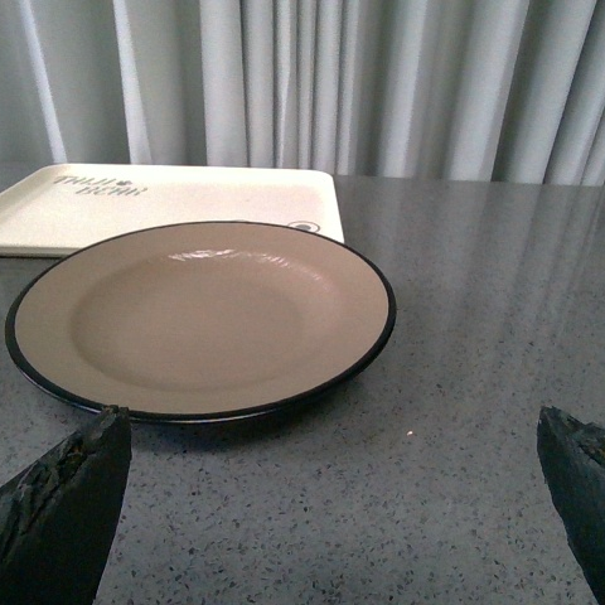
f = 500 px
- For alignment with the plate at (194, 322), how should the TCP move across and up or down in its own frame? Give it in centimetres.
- It's 6.9 centimetres left and 11.1 centimetres down.
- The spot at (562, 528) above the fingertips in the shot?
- No.
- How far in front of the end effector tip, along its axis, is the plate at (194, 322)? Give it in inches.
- 8.6 inches.
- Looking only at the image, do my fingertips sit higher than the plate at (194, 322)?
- No.
